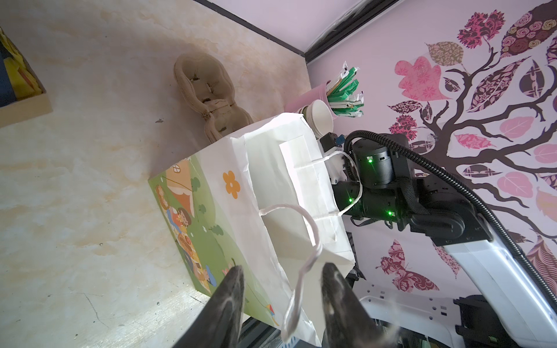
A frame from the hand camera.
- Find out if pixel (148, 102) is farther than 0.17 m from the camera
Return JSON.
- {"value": true}
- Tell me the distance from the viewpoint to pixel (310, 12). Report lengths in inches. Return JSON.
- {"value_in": 26.2}
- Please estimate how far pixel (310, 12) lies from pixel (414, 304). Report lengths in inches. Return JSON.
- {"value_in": 32.0}
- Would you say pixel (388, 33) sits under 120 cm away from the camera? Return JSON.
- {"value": true}
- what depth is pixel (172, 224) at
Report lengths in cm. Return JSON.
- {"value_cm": 33.0}
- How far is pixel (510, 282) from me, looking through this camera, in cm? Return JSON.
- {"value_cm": 24.1}
